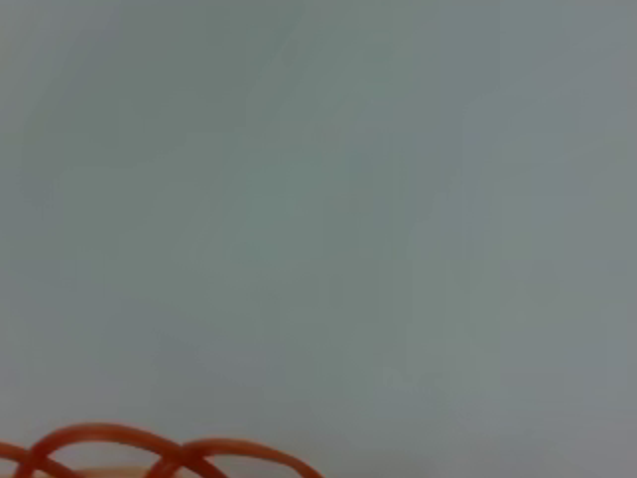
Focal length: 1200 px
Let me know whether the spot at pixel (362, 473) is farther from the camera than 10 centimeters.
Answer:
yes
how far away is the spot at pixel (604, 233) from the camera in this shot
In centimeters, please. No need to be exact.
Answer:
approx. 30 centimeters
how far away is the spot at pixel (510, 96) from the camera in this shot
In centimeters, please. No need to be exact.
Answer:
approx. 32 centimeters
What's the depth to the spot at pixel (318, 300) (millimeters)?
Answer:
approx. 302 millimeters
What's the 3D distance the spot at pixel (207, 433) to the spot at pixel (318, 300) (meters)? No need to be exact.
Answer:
approx. 0.04 meters
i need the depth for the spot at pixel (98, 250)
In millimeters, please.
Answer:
approx. 317 millimeters
